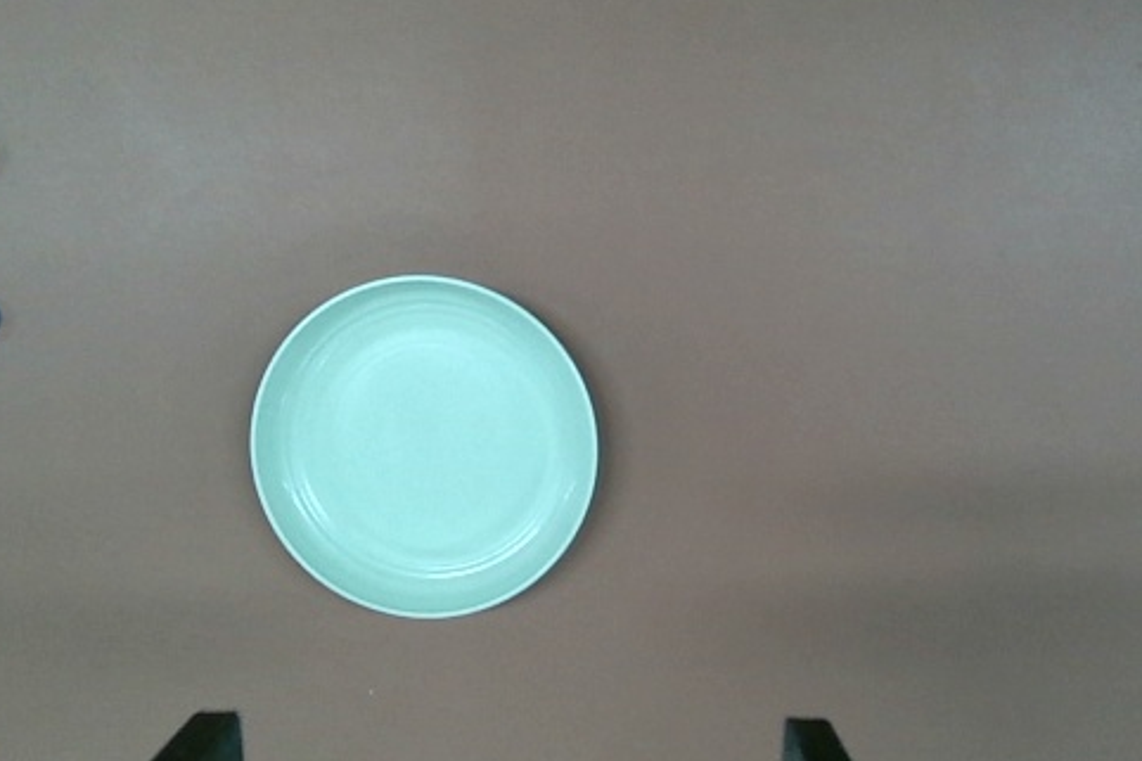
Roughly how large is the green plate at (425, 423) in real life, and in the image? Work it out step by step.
Real size ≈ 19.9 cm
Opposite edges: (252, 446), (598, 446)
Apparent size = 598 - 252 = 346 px
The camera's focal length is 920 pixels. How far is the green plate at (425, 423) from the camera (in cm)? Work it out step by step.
Depth = focal length × real size / apparent size = 920 × 19.9 / 346 = 52.9 cm
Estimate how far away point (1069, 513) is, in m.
0.544
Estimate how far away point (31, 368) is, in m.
0.546
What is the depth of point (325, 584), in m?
0.536
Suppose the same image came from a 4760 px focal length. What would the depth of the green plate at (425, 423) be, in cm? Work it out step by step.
Depth = focal length × real size / apparent size = 4760 × 19.9 / 346 = 273.8 cm
